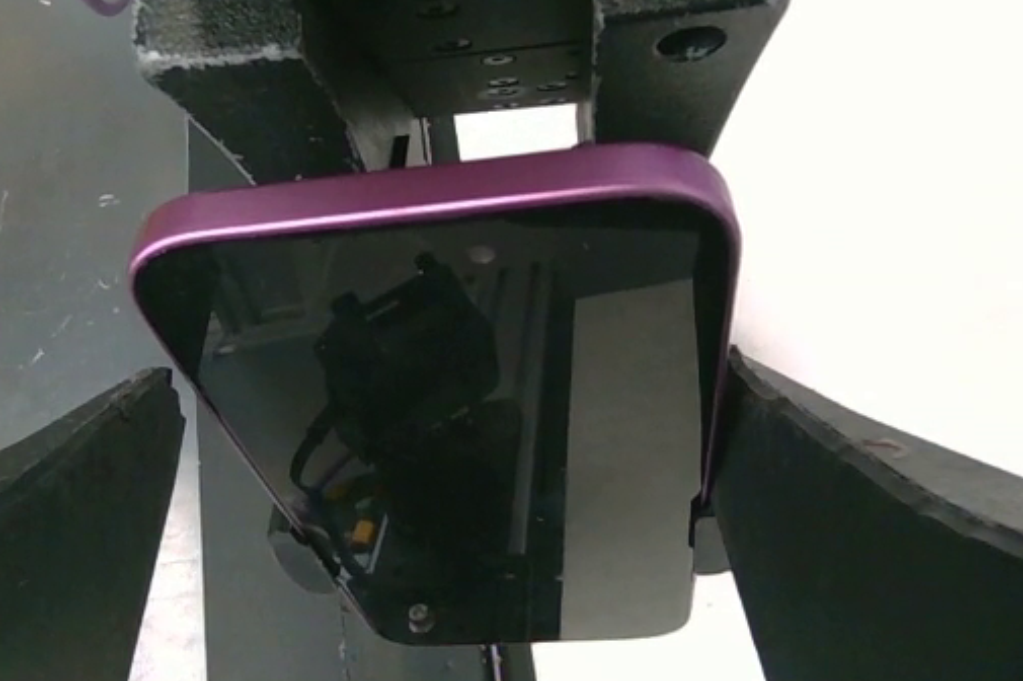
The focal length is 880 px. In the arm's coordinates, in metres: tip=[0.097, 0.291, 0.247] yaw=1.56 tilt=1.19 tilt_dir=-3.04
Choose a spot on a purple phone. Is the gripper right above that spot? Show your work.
Purple phone: pixel (442, 327)
Going straight down, the gripper lands at: (433, 369)
Error right in the picture ≈ 0.013 m
Error up in the picture ≈ -0.001 m
Picture right, in the arm's axes = (cos(yaw), sin(yaw)) = (cos(1.56), sin(1.56)) = (0.011, 1.000)
Picture up, in the arm's axes = (-sin(yaw), cos(yaw)) = (-1.000, 0.011)
Move = error right · picture right + error up · picture up = 0.013 · (0.011, 1.000) + (-0.001) · (-1.000, 0.011) = (0.001, 0.013) m
Goal = tip + move = (0.097, 0.291) + (0.001, 0.013) = (0.098, 0.304) m
Length of the move = √(0.001² + 0.013²) = 0.013 m
Lined up (within 0.02 m)? 0.013 < 0.02, so yes
